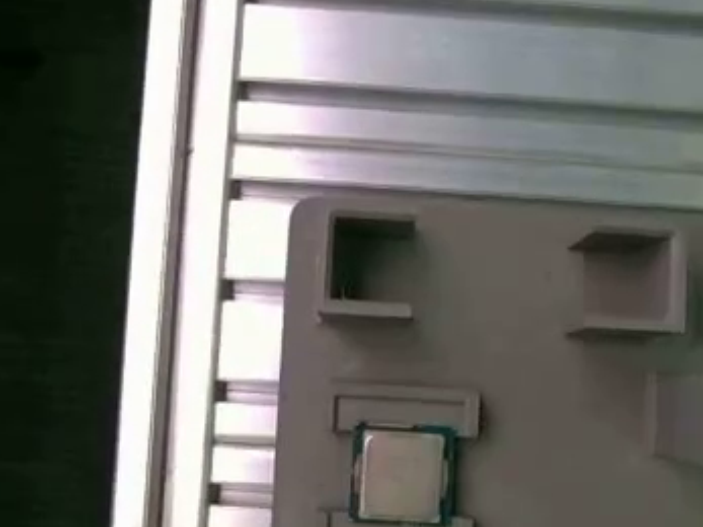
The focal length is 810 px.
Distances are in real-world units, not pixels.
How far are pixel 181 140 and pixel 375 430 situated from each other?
162 mm

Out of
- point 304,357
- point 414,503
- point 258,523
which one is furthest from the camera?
point 258,523

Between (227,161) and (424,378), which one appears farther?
(227,161)

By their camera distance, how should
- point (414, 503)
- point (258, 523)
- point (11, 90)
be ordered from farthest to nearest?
point (11, 90)
point (258, 523)
point (414, 503)

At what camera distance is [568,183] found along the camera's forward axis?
0.36m

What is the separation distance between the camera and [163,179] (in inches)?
14.29

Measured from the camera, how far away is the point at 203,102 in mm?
371

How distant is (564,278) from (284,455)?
12.9 centimetres

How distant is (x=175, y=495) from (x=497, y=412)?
146 millimetres

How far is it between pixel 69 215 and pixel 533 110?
1.02 m

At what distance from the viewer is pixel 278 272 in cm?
35.9

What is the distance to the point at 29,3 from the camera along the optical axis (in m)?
1.29

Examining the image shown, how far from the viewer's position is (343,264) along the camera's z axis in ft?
1.04

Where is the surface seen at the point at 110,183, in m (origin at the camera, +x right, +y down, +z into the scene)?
(-0.365, -0.119, 1.249)

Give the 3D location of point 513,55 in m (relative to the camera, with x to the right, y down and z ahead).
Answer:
(0.074, -0.094, 0.369)

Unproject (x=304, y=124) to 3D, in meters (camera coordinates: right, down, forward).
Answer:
(-0.020, -0.062, 0.368)

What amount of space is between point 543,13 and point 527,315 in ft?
0.48

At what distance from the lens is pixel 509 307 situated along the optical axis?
313 millimetres

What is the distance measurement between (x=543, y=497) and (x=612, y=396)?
48 mm

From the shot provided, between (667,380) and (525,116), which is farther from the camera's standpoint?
(525,116)

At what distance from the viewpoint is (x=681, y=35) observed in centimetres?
36.8

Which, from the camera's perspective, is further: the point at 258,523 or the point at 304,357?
the point at 258,523

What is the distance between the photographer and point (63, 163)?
49.44 inches
